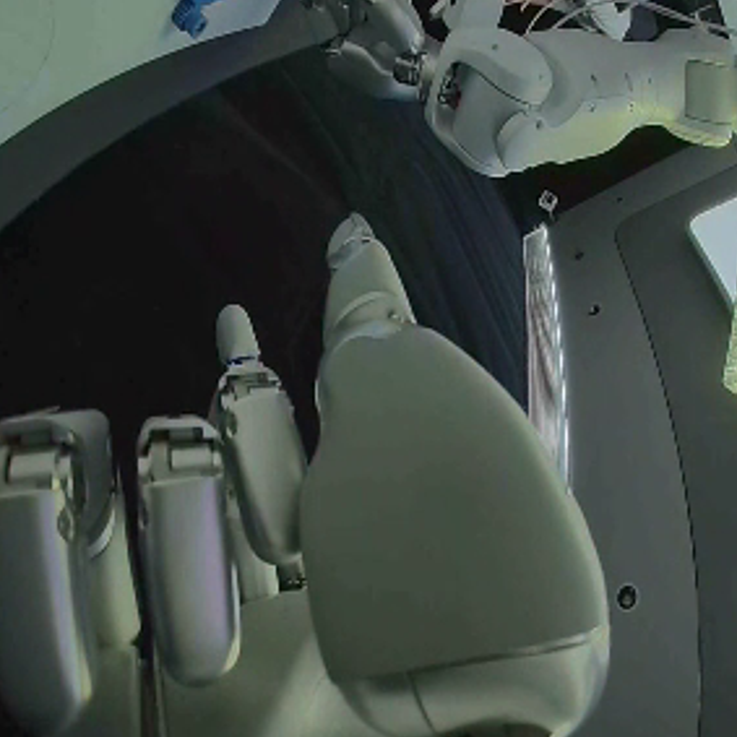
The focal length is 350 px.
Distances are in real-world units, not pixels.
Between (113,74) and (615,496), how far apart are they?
1.818m

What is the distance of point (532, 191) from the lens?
9.396ft

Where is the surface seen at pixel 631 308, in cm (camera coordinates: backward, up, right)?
(-174.1, 28.7, 154.6)

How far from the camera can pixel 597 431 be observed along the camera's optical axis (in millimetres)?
1545

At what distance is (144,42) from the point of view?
174 mm

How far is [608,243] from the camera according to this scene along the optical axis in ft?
7.077

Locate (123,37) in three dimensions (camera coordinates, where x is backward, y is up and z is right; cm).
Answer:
(-15.2, 17.4, -15.1)

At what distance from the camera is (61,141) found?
0.171 meters

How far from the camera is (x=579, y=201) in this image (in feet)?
8.860

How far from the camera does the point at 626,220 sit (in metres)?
2.117

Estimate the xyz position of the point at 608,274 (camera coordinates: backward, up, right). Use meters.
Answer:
(-2.016, 0.500, 1.594)

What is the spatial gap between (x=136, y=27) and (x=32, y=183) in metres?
0.121

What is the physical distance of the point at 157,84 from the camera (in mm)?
241

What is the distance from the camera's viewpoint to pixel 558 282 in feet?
7.770
